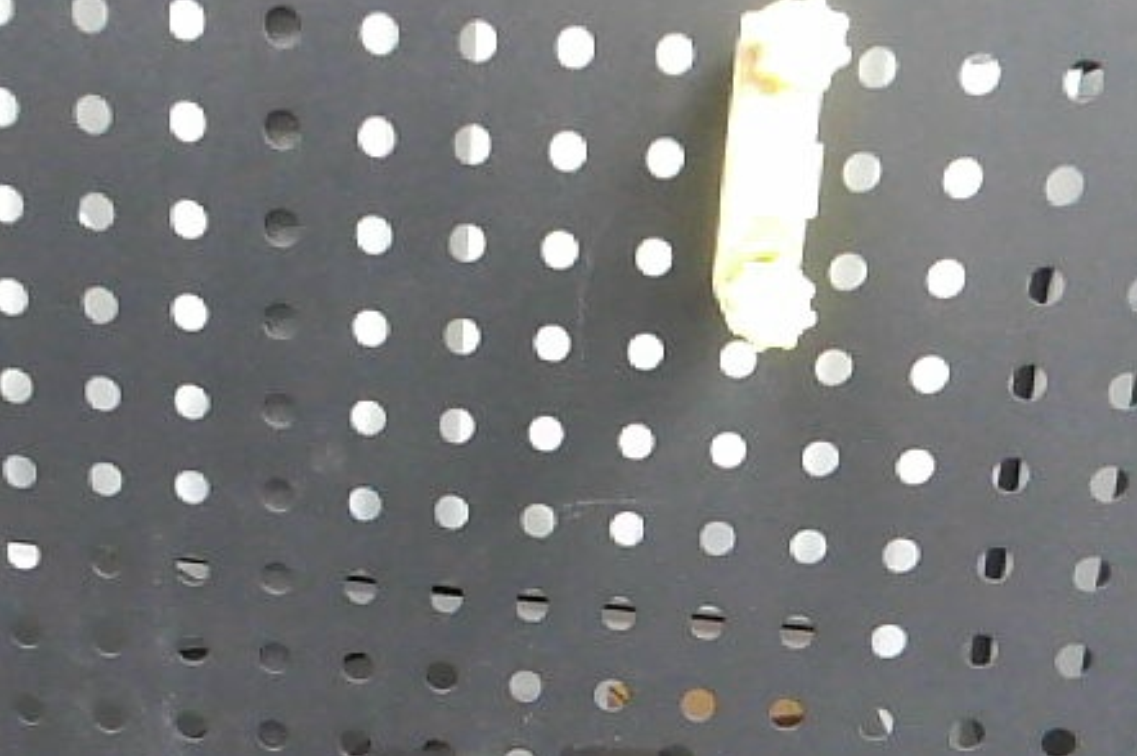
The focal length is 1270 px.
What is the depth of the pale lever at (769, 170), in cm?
20.1
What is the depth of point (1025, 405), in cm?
21.7
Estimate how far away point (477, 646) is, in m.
0.237
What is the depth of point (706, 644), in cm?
23.3
